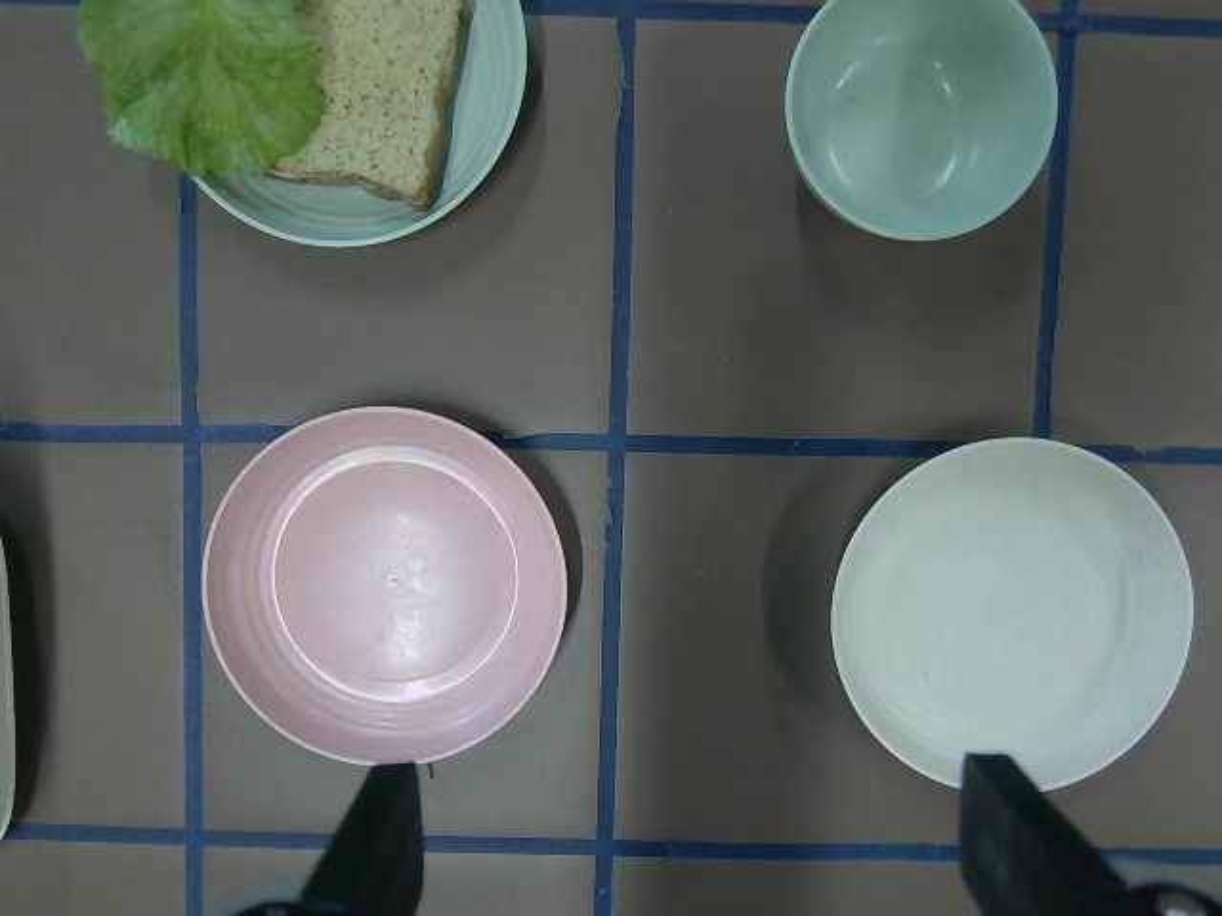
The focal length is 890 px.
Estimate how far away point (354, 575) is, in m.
0.513
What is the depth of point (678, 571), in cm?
51.5
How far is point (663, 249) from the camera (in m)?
0.501
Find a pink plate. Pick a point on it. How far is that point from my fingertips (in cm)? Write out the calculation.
Where the fingertips would meet: pixel (684, 778), depth ~ 16.0 cm
Pink plate: pixel (384, 558), depth ~ 51.3 cm
Forward = object depth - fingertip depth = 51.3 - 16.0 = 35.3 cm
Right of the fingertips ~ -14.6 cm
Down from the fingertips ~ -0.1 cm
Total distance = sqrt(forward**2 + right**2 + down**2) = sqrt(35.3**2 + (-14.6)**2 + (-0.1)**2) = 38.2 cm
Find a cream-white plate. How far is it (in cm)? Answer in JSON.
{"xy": [1012, 602], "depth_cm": 50.8}
